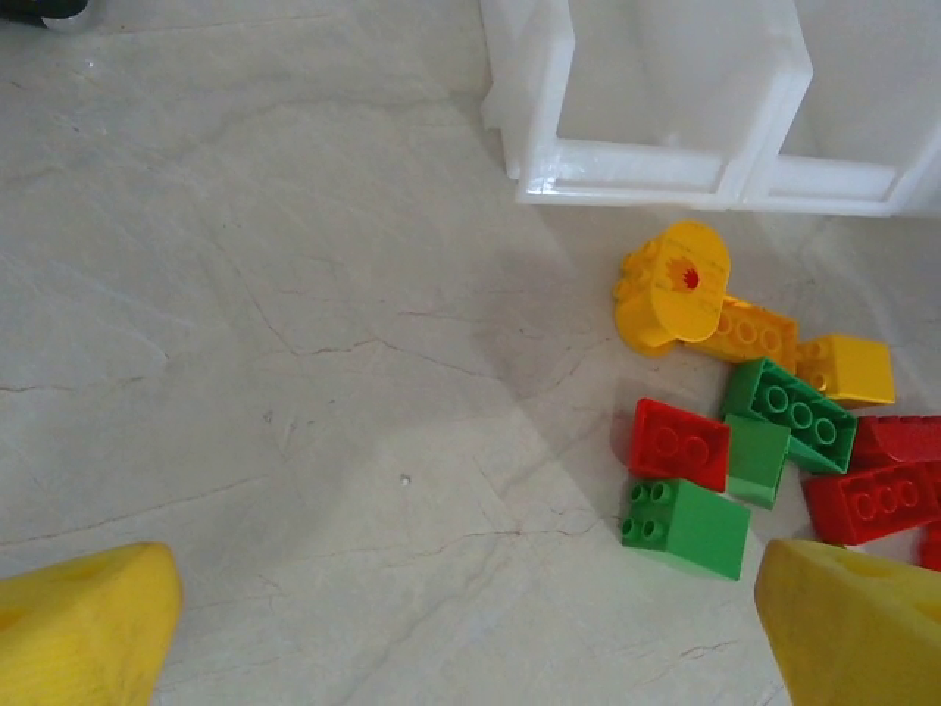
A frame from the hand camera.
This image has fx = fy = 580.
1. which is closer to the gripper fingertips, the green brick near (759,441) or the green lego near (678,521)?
green lego
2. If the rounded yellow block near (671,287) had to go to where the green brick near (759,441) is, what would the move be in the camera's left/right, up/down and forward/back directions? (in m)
right 0.043, down 0.072, forward 0.002
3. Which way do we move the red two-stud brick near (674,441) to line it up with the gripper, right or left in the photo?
left
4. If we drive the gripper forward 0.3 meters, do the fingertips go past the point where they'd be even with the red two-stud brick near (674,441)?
yes
